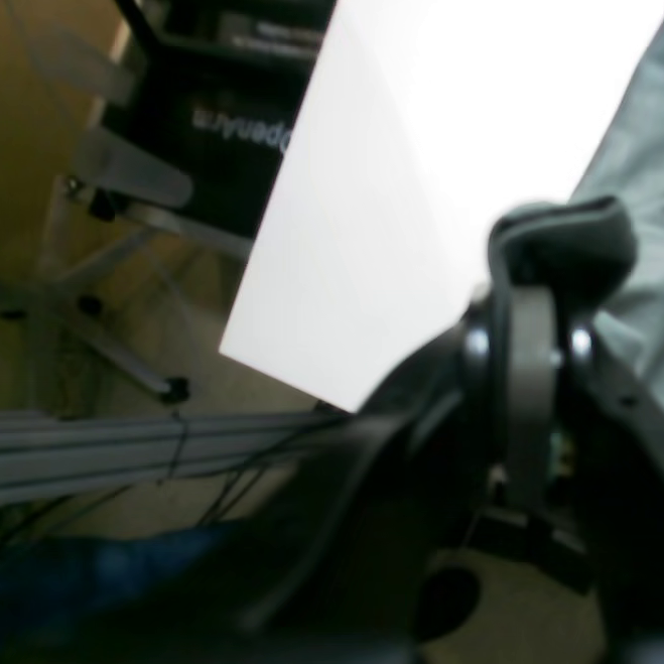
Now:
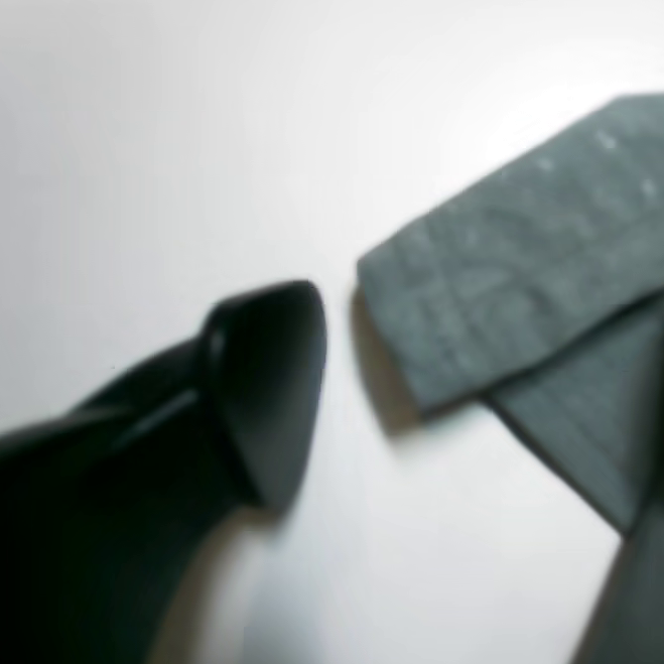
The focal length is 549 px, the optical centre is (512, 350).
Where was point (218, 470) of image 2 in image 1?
on the gripper
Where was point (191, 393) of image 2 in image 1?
on the gripper
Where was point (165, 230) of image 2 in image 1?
out of view
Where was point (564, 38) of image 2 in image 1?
out of view
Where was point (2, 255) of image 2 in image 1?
out of view
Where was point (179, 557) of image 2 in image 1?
on the gripper
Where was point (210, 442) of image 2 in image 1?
on the gripper
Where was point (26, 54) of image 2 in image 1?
out of view
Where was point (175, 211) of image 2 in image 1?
out of view
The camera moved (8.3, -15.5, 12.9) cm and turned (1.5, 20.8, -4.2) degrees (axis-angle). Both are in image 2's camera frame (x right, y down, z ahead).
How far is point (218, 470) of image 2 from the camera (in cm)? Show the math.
Match in image 1: it moves with the camera, so can't triangulate
Depth by eye ≈ 7.5 cm
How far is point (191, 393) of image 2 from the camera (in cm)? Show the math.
Match in image 1: it moves with the camera, so can't triangulate
Depth by eye ≈ 6.8 cm
